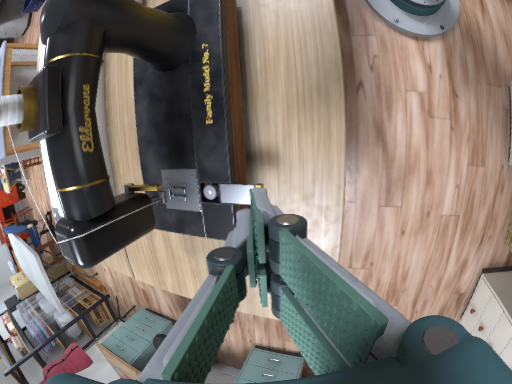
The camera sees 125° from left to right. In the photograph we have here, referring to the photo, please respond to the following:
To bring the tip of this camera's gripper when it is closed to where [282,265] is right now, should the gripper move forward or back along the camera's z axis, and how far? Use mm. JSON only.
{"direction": "back", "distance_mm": 64}

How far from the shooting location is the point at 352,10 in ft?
2.87

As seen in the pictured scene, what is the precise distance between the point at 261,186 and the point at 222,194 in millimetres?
59

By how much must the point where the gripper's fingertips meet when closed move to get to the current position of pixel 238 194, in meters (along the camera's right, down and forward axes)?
(-0.022, -0.028, 0.144)

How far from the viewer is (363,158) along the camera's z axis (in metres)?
1.09

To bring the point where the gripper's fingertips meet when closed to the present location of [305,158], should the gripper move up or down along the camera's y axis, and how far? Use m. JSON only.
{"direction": "up", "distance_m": 0.081}

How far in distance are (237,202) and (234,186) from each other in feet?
0.07

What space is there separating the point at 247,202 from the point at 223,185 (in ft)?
0.13

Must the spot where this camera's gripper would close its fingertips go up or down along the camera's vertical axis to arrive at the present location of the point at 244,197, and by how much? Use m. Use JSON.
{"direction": "up", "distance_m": 0.024}

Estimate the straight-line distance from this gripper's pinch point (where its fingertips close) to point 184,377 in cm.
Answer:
12.1

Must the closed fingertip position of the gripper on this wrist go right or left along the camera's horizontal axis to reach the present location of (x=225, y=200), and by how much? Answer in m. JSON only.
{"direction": "left", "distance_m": 0.041}

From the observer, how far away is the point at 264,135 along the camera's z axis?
0.35 meters

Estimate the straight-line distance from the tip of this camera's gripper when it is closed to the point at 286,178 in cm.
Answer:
20.1

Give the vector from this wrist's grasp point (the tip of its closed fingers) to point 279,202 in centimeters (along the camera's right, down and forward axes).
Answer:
(3.9, -1.5, 20.3)

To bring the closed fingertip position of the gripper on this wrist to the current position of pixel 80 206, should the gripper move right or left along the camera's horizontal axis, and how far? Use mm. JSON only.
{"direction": "left", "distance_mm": 158}

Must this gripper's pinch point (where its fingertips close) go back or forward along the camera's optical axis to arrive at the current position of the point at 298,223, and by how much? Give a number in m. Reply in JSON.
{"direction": "back", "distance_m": 0.062}

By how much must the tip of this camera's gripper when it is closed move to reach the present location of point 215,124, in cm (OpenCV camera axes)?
(-5.2, -12.1, 12.7)

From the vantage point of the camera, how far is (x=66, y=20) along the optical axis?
0.389 feet

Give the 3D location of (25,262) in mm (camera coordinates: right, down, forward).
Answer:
(-3023, 925, 1927)

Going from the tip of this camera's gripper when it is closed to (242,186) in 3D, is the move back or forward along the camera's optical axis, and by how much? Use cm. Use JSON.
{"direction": "forward", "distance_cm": 13.9}
